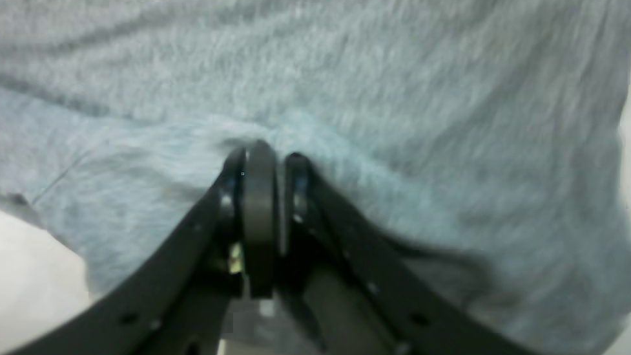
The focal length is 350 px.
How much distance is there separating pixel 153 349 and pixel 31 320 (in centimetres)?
17.1

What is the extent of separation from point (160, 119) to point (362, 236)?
10.7cm

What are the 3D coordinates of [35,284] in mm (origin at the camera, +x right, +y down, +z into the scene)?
(-141, 54, 166)

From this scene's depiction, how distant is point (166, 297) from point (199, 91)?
10.3cm

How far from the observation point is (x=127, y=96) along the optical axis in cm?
14.7

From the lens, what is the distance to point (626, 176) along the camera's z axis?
155 mm

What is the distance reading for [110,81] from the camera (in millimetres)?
148

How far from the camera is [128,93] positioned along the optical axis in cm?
14.7

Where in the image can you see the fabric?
[334,57]

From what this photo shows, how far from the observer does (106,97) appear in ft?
0.49

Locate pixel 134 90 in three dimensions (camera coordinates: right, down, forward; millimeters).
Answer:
(-77, -37, 147)

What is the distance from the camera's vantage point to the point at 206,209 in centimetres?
8.8

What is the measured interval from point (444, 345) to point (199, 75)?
0.13 metres

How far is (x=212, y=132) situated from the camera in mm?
139

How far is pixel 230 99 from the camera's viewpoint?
142 millimetres
